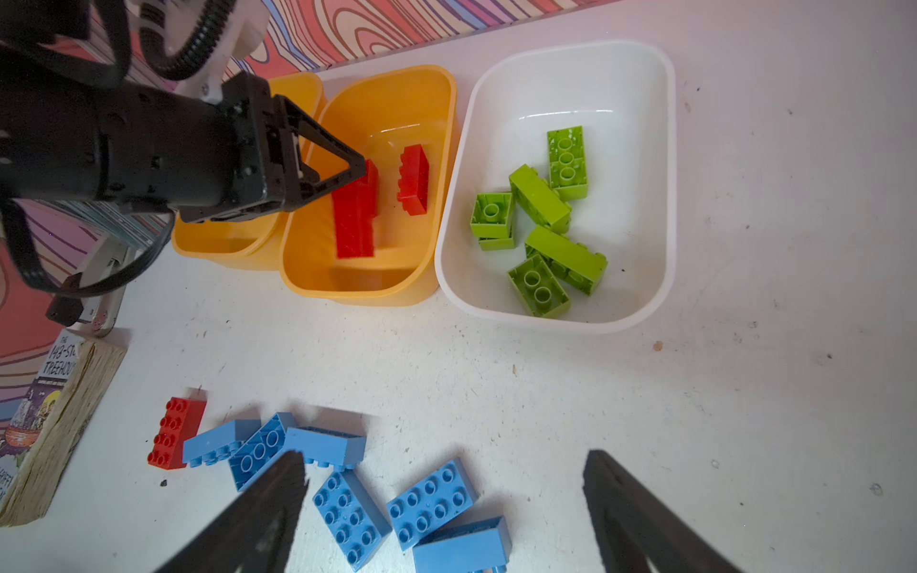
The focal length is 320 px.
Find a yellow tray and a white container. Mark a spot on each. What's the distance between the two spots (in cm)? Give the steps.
Yellow tray: at (389, 112), depth ≈ 39.0 cm
White container: at (603, 86), depth ≈ 30.6 cm
Difference in the image plane ≈ 21.8 cm
Depth difference = 39.0 - 30.6 = 8.4 cm
Straight-line distance = √(difference in the image plane² + depth difference²) = √(21.8² + 8.4²) = 23.4 cm
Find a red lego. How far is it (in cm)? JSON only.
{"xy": [179, 424], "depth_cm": 34.0}
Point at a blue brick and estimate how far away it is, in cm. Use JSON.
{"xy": [355, 520], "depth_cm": 25.4}
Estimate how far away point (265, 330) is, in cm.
37.3
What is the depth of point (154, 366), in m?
0.409
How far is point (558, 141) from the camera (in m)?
0.312
